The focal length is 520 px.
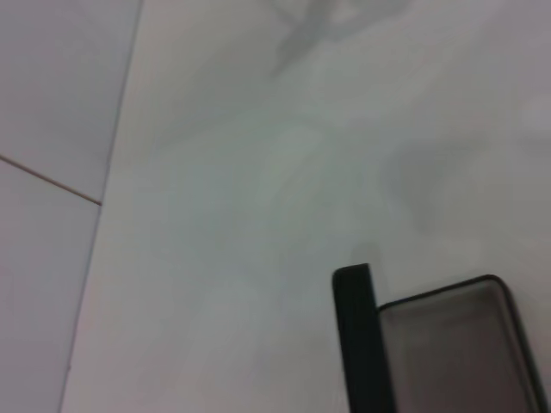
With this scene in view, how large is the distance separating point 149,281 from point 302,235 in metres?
0.132

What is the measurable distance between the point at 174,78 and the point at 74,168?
11.6 cm

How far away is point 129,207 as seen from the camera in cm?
43.3

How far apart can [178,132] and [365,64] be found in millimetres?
167

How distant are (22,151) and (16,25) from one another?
0.348ft

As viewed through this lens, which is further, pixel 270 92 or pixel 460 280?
pixel 270 92

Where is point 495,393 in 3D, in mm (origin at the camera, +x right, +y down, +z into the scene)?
(98, 81, 231)

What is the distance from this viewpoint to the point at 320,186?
330mm

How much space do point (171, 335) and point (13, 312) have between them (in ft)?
0.393

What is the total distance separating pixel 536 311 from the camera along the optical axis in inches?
9.26

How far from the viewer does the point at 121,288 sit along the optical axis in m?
0.402

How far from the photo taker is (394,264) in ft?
0.925

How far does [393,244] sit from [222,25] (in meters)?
0.269

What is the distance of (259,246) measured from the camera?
340 millimetres

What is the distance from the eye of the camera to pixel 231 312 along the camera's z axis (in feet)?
1.094

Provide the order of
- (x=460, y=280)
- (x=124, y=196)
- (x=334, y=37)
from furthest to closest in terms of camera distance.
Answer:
(x=124, y=196) → (x=334, y=37) → (x=460, y=280)

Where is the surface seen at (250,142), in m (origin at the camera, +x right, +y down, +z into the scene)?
(-0.014, -0.049, 0.381)

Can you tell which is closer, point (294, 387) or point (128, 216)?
point (294, 387)

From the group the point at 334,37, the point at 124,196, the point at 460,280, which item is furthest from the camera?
the point at 124,196

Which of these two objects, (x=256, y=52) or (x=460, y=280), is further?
(x=256, y=52)

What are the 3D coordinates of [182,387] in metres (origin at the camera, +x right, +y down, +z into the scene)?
(-0.055, 0.113, 0.334)

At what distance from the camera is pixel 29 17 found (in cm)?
43.7

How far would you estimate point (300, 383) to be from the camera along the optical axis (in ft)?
0.947
